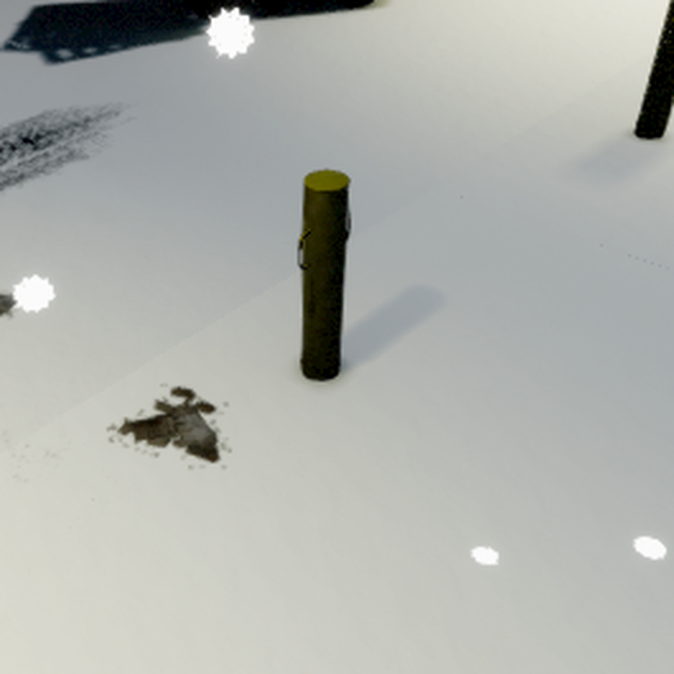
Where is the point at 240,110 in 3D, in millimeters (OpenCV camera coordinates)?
(-968, -2197, 7839)

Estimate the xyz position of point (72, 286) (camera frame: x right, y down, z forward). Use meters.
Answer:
(-1.84, -0.36, 5.40)

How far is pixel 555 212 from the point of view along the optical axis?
602cm

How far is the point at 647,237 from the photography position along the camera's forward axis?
5.77 meters

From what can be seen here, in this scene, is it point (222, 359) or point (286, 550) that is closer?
point (286, 550)

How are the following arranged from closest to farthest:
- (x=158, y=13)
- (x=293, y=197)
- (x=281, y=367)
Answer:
(x=281, y=367) < (x=293, y=197) < (x=158, y=13)

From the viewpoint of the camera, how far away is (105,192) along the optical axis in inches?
255

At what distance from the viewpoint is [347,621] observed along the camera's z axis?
10.9ft

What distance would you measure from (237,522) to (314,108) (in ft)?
17.0

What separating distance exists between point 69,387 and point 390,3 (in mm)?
7685

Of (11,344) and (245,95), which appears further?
(245,95)

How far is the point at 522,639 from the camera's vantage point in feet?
11.0

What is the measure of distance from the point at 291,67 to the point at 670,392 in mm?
5677

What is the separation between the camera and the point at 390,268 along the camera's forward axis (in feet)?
17.7

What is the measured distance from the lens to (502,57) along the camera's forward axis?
889cm

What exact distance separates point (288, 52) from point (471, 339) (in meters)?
5.50

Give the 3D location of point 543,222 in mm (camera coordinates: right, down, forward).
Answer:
(1325, -779, 5900)

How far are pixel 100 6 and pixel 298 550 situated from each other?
9.49m

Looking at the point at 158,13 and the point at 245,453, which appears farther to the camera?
the point at 158,13

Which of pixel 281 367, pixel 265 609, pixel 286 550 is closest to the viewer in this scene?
pixel 265 609

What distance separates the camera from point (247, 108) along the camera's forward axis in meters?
7.89

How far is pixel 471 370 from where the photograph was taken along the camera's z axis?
15.2 feet

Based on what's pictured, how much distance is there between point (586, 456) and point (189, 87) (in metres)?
5.88
